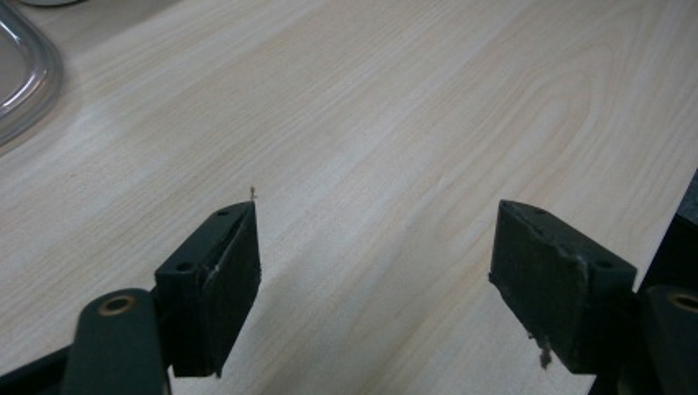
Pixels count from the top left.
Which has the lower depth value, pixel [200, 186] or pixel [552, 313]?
Pixel [552, 313].
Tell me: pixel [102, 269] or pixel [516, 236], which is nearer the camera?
Pixel [516, 236].
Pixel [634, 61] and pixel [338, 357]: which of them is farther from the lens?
Pixel [634, 61].
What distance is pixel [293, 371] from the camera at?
Approximately 4.3 inches.
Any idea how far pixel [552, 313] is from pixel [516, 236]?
Approximately 0.8 inches.
